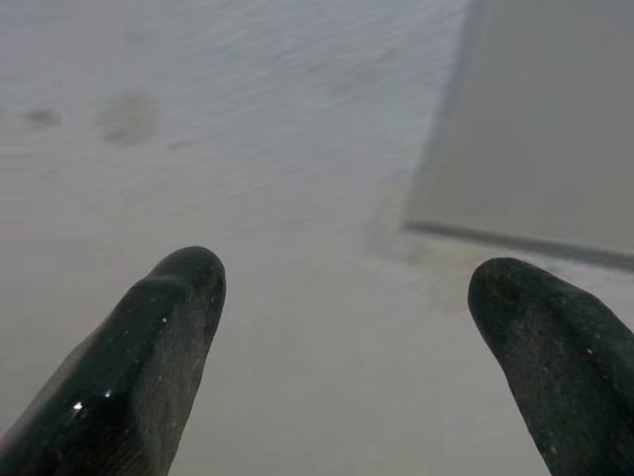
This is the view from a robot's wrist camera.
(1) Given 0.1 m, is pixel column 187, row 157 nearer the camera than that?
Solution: nope
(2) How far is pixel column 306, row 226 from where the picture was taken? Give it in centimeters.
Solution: 19.0 cm
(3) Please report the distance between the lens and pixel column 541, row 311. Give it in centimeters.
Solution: 7.4 cm
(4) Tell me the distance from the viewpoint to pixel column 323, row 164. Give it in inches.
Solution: 6.9 in
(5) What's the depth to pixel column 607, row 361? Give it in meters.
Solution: 0.060 m
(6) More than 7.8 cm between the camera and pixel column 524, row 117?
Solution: yep
